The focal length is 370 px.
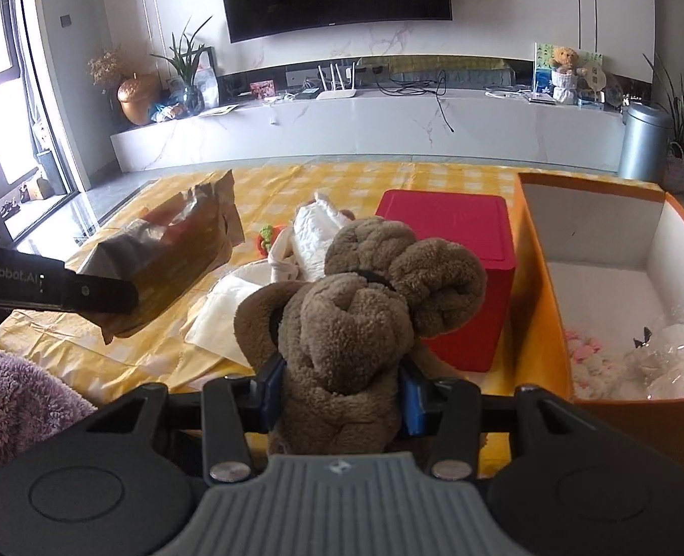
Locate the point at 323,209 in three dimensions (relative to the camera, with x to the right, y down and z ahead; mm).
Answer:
(-20, -74, 410)

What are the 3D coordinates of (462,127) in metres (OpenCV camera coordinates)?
(0.581, -0.723, 1.658)

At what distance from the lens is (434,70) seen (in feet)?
5.761

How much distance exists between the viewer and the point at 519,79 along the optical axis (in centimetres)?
166.6

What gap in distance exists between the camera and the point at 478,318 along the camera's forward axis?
285mm

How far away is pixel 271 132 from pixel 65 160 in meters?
1.665

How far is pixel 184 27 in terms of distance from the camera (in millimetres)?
1816

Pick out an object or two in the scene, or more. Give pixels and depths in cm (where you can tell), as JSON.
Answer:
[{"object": "purple fluffy rug", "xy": [1, 417]}, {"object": "red box", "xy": [467, 223], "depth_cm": 30.3}, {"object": "open orange box", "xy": [540, 286], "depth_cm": 25.4}, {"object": "brown plush toy", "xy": [358, 306], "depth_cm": 12.5}]

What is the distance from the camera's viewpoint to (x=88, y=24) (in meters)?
1.768

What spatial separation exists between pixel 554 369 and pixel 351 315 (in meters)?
0.159

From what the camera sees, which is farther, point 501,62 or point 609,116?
point 501,62

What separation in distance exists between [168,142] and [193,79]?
1.436ft

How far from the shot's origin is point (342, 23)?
1.613 meters

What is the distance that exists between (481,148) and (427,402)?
6.089 ft

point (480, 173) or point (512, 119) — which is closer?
point (480, 173)

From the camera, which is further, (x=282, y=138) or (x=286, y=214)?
(x=282, y=138)

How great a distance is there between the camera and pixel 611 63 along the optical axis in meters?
1.375

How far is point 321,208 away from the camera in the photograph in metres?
0.414
